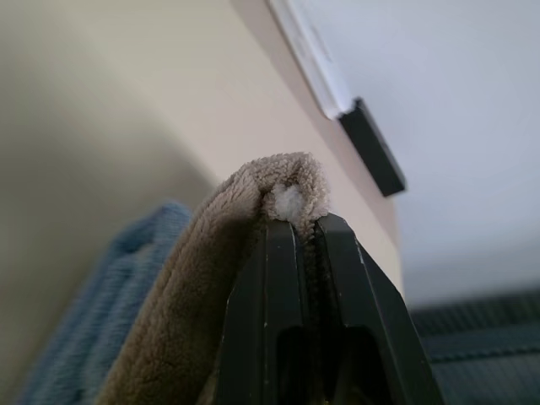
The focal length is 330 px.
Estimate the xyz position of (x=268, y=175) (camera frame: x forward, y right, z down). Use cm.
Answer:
(9.4, 0.0, -0.7)

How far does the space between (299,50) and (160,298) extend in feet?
1.407

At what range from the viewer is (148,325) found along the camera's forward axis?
0.073 meters

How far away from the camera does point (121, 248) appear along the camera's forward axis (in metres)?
0.123

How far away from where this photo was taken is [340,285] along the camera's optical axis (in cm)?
6.3

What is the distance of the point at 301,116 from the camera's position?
412 millimetres

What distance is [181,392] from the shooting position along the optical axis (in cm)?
7.2

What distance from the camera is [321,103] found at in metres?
0.458

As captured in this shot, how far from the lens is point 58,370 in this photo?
0.329 ft

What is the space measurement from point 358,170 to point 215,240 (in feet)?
1.567

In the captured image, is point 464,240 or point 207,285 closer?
point 207,285

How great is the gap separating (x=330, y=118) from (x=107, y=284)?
0.435 m

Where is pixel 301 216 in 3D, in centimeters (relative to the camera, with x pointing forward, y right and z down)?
(8.8, 0.9, 0.4)

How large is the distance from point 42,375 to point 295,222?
0.091 m

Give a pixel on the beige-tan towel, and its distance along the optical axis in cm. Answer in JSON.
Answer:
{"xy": [221, 279], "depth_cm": 8.5}

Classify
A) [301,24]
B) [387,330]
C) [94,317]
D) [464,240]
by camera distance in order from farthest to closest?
1. [464,240]
2. [301,24]
3. [94,317]
4. [387,330]

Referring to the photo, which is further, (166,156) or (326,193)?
(166,156)

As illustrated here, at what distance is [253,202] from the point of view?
93mm
